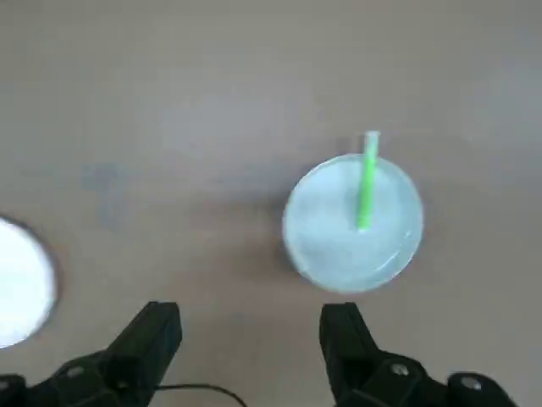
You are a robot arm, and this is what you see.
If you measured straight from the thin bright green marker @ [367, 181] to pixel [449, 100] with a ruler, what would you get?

15.6 centimetres

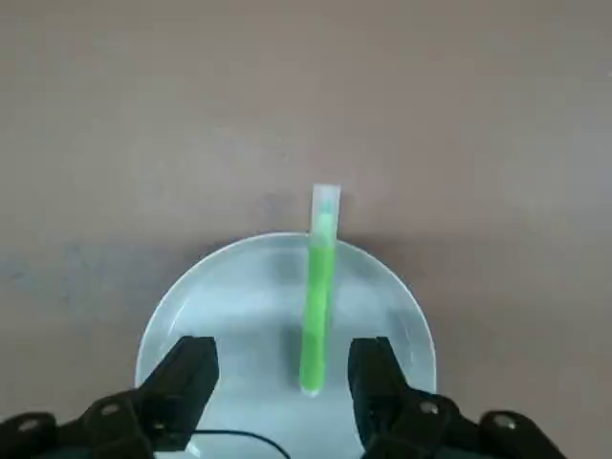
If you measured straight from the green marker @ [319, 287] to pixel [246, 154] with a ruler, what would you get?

9.6 centimetres

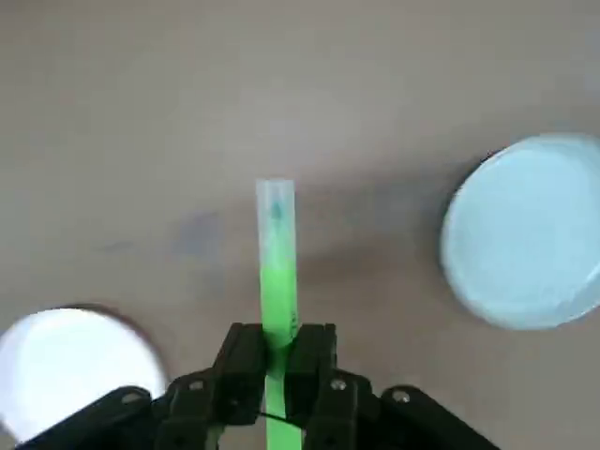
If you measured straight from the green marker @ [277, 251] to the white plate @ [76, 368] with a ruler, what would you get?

38.3 centimetres

